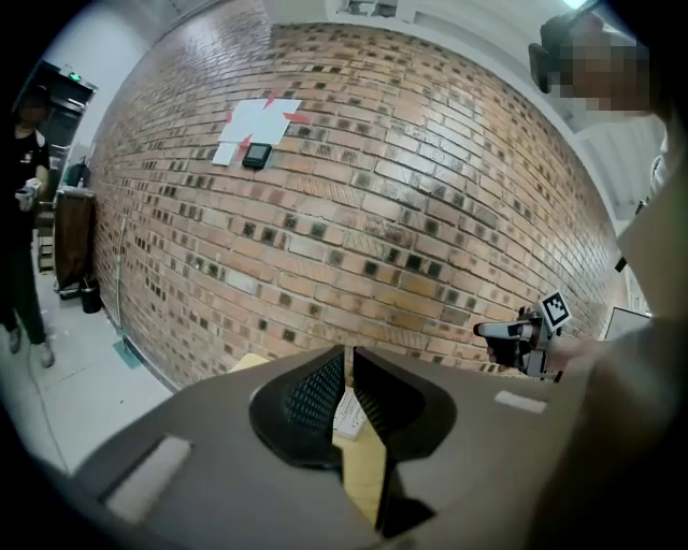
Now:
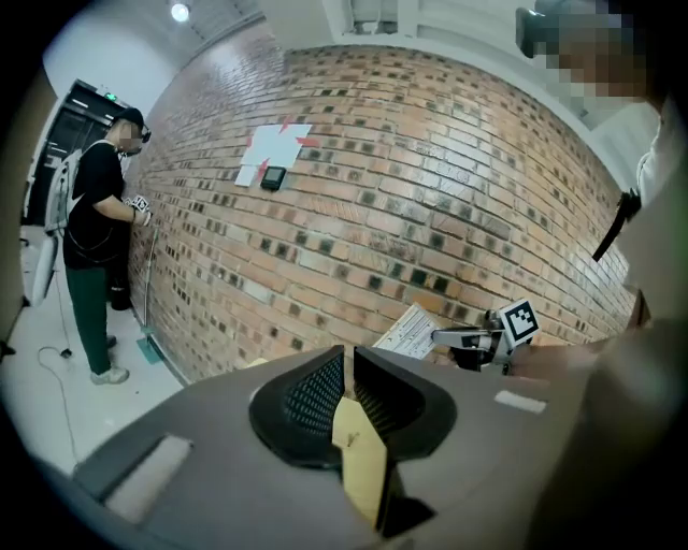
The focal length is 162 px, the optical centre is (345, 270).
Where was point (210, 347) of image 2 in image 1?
[192, 345]
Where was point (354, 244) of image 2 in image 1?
[348, 228]
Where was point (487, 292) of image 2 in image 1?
[476, 277]
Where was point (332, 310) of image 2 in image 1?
[326, 298]
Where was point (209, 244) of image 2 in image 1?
[183, 232]
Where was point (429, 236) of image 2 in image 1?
[424, 222]
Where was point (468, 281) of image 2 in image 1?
[459, 267]
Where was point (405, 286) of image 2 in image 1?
[401, 271]
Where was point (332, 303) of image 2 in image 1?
[326, 291]
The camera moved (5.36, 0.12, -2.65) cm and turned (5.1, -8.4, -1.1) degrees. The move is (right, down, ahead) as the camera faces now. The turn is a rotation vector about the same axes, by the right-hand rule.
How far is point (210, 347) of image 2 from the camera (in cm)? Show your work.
In image 1: (192, 345)
Lens distortion: too large to triangulate
Depth by eye ≈ 64.0 cm
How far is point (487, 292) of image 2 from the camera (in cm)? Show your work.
In image 1: (476, 277)
Lens distortion: too large to triangulate
Depth by eye ≈ 42.6 cm
